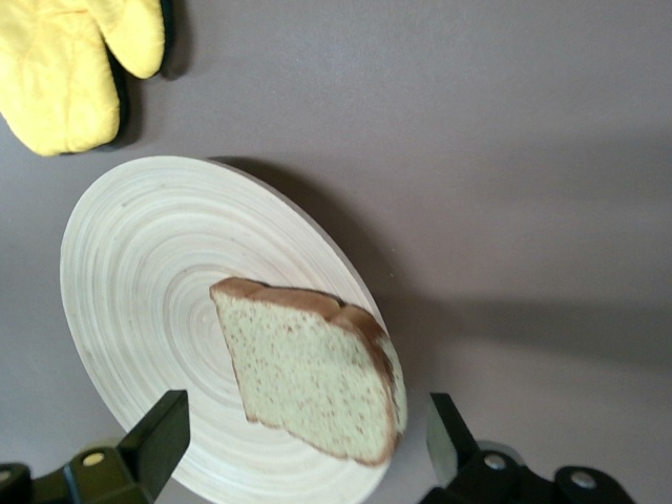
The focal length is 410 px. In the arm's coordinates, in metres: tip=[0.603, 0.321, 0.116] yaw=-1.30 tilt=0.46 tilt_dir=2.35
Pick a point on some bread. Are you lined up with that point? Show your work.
Bread: at (318, 370)
Going straight down, the gripper lands at: (364, 328)
Error right in the image ≈ -0.030 m
Error up in the image ≈ -0.038 m
Image right, in the arm's axes = (cos(yaw), sin(yaw)) = (cos(-1.30), sin(-1.30)) = (0.267, -0.964)
Image up, in the arm's axes = (-sin(yaw), cos(yaw)) = (0.964, 0.267)
Move = error right · image right + error up · image up = -0.030 · (0.267, -0.964) + (-0.038) · (0.964, 0.267) = (-0.045, 0.019) m
Goal = tip + move = (0.603, 0.321) + (-0.045, 0.019) = (0.558, 0.340) m
Distance to move = √((-0.045)² + 0.019²) = 0.049 m
Lined up (within 0.02 m)? 0.049 ≥ 0.02, so no
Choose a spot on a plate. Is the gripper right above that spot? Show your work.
Plate: at (164, 226)
Going straight down, the gripper lands at: (364, 328)
Error right in the image ≈ -0.164 m
Error up in the image ≈ 0.033 m
Image right, in the arm's axes = (cos(yaw), sin(yaw)) = (cos(-1.30), sin(-1.30)) = (0.267, -0.964)
Image up, in the arm's axes = (-sin(yaw), cos(yaw)) = (0.964, 0.267)
Move = error right · image right + error up · image up = -0.164 · (0.267, -0.964) + 0.033 · (0.964, 0.267) = (-0.012, 0.167) m
Goal = tip + move = (0.603, 0.321) + (-0.012, 0.167) = (0.591, 0.488) m
Distance to move = √((-0.012)² + 0.167²) = 0.167 m
Lined up (within 0.02 m)? 0.167 ≥ 0.02, so no
